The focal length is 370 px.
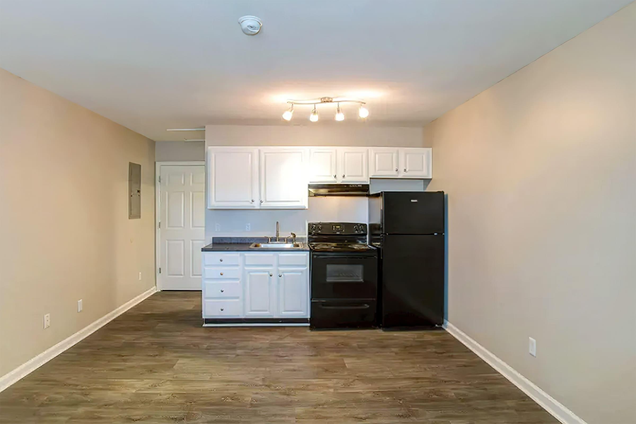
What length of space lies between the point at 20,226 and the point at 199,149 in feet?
10.3

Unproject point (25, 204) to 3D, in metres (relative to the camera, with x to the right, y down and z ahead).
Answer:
(-2.32, -0.06, 2.93)

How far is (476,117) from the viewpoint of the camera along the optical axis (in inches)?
133

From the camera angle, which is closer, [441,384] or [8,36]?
[8,36]

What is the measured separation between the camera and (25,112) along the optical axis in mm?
2910

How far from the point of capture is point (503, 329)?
294cm

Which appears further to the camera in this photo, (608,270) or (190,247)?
(190,247)

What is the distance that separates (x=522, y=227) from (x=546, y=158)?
0.53 meters

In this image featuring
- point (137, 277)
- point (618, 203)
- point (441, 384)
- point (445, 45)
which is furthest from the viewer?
point (137, 277)

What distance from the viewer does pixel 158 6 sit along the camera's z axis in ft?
5.99

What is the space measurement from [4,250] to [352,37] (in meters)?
2.88

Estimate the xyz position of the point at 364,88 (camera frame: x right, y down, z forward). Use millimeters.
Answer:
(397, -1052, 3148)

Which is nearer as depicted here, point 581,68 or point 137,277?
point 581,68

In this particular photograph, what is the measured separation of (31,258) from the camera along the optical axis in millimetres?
3002

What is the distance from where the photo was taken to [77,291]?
362cm

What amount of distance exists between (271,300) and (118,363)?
1.56m

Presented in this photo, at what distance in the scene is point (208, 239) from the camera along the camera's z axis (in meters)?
4.62

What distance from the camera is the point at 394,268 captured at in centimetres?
401

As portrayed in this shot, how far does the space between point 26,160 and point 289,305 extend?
108 inches

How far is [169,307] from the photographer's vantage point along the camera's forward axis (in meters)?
4.90

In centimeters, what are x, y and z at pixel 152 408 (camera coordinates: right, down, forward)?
(-111, 132, 247)

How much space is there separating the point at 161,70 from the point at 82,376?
2.46m

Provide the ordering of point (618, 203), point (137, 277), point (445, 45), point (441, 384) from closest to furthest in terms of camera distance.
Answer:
1. point (618, 203)
2. point (445, 45)
3. point (441, 384)
4. point (137, 277)
